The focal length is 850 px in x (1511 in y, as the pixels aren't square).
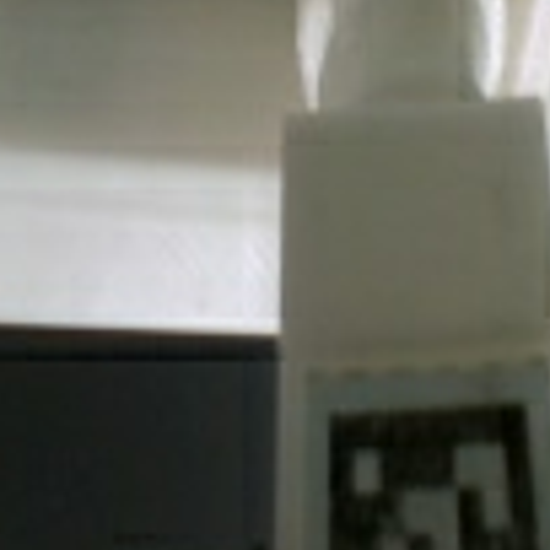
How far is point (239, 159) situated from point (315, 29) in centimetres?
3.3

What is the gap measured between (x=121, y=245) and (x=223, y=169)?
21mm

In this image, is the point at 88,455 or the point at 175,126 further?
the point at 88,455

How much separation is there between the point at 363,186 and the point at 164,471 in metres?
0.161

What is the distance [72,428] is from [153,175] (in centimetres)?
9.7

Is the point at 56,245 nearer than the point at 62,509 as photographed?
Yes

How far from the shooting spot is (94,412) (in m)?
0.229

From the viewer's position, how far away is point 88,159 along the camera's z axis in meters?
0.145

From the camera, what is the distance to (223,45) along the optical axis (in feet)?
0.510

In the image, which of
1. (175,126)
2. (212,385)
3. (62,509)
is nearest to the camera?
(175,126)

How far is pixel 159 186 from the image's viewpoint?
0.481 ft

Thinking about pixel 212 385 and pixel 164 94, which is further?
pixel 212 385

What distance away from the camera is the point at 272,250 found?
15.3 centimetres

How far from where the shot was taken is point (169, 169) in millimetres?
146

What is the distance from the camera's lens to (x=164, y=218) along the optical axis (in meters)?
0.150

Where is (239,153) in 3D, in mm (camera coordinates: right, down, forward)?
(-6, -12, 147)

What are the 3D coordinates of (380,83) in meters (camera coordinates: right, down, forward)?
(0.012, -0.012, 0.096)

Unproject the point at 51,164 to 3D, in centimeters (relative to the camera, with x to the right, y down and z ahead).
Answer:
(-3.6, -1.0, 14.5)

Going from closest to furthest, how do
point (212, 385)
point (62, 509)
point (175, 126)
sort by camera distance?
point (175, 126)
point (212, 385)
point (62, 509)

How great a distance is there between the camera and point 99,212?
14.9cm

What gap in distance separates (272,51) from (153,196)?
0.026 meters

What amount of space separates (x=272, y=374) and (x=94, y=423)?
0.155ft

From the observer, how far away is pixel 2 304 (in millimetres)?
160
